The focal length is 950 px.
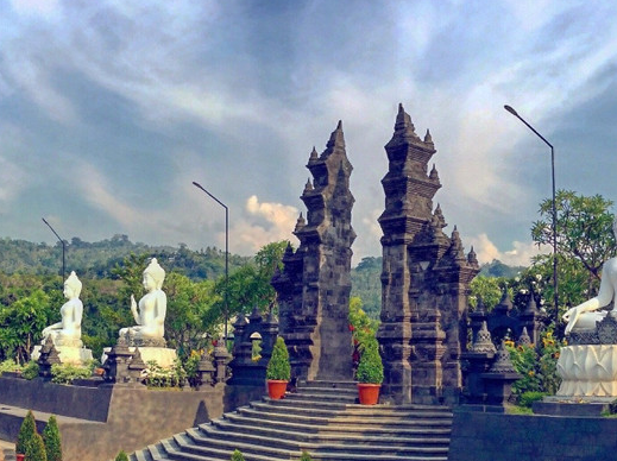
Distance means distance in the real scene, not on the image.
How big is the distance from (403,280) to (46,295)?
27.3 metres

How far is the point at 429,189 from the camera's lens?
25050mm

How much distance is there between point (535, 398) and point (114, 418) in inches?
487

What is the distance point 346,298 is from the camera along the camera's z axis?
87.3ft

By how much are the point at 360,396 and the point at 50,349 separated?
1348 centimetres

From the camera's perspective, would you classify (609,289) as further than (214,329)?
No

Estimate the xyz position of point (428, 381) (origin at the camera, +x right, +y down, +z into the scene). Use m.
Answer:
(2.92, 3.69, 22.80)

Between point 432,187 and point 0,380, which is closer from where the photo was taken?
point 432,187

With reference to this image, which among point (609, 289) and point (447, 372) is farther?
point (447, 372)

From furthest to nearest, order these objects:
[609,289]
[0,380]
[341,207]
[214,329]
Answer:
[214,329] > [0,380] > [341,207] > [609,289]

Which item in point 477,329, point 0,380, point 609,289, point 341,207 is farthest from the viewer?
point 0,380

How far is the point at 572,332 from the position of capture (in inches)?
670

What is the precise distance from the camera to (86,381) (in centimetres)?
2919

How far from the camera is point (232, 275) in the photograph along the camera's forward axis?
5164 cm

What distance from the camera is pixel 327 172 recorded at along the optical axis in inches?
1070

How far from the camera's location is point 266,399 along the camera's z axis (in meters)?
24.4

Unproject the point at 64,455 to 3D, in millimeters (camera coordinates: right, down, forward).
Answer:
(-6188, 5781, 24813)

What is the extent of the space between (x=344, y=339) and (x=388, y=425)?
6.23 metres

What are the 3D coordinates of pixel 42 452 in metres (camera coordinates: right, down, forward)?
(-5.58, 4.69, 20.52)

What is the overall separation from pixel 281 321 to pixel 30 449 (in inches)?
367

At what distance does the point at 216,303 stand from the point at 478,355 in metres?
34.5

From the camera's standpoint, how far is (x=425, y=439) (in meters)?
19.2

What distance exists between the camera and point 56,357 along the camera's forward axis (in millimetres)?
31777
